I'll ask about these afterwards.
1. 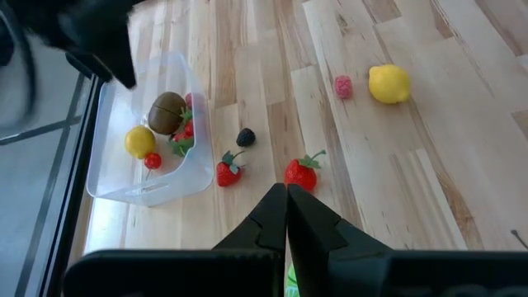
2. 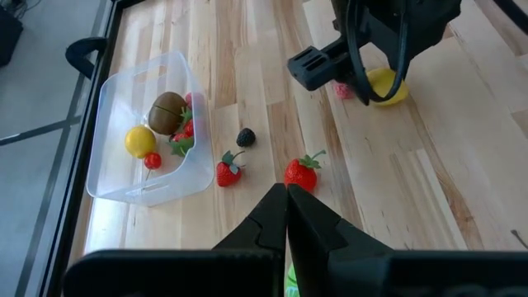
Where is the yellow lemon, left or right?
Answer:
Right
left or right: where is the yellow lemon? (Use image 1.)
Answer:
Right
